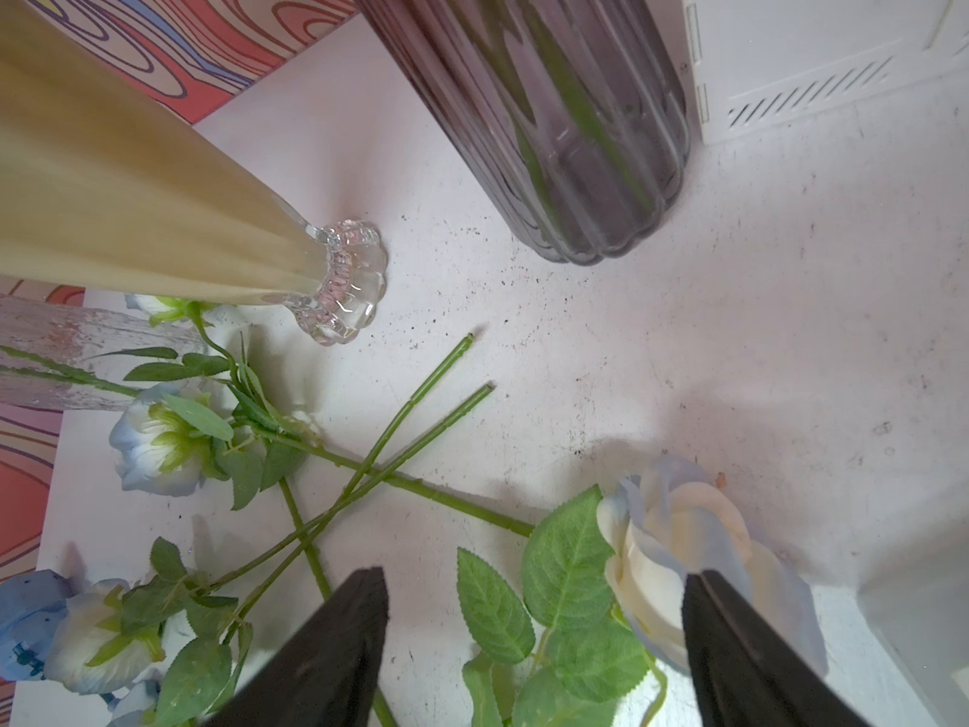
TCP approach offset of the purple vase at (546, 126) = 11.0 cm
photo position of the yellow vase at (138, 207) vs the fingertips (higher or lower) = higher
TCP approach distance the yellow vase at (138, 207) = 12.9 cm
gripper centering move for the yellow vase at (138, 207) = 18.4 cm to the left, 6.4 cm up
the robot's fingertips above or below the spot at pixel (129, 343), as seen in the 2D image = below
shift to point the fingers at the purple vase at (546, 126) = 0.0 cm to the right, 9.3 cm up
